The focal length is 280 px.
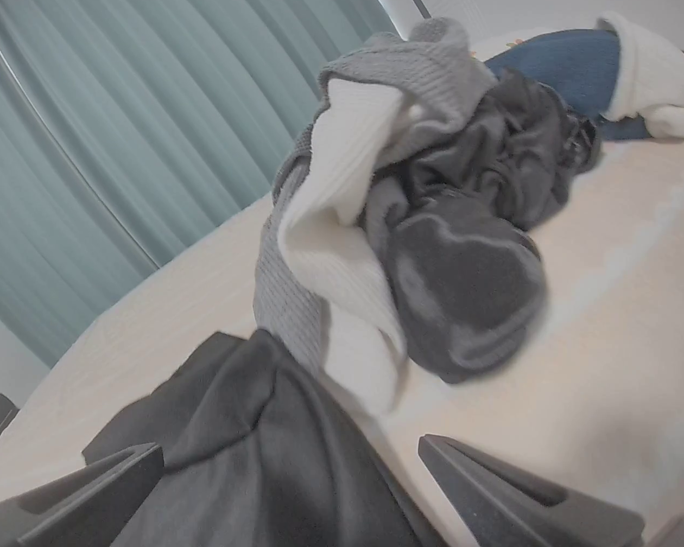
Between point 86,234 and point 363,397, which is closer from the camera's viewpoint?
point 363,397

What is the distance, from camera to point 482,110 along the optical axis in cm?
14.6

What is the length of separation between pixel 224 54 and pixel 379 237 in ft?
4.743

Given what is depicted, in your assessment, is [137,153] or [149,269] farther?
[149,269]

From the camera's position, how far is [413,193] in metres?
0.121

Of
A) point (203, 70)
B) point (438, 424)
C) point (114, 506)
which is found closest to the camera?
point (114, 506)

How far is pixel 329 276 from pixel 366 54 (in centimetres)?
11.1

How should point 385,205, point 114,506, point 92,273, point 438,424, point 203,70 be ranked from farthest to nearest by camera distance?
1. point 92,273
2. point 203,70
3. point 385,205
4. point 438,424
5. point 114,506

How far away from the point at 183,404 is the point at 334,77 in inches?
7.84

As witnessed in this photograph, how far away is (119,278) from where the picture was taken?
128.9 centimetres

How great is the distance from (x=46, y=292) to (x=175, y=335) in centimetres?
188.3

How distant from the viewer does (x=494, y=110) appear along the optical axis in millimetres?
154

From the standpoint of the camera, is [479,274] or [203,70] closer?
[479,274]

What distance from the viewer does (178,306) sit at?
0.424 meters

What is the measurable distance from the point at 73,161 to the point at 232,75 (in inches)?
36.56

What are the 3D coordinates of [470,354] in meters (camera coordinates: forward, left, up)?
(0.105, -0.051, -0.030)

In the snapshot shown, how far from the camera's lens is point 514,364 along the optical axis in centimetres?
10.8

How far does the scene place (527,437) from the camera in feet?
0.271

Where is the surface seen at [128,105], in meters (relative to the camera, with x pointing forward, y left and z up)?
(0.989, 0.951, 0.837)

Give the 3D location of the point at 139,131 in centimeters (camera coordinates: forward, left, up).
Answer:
(104.9, 91.5, 71.2)

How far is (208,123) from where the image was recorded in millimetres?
1132

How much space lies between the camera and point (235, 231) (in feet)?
2.319

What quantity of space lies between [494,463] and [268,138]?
140.3cm
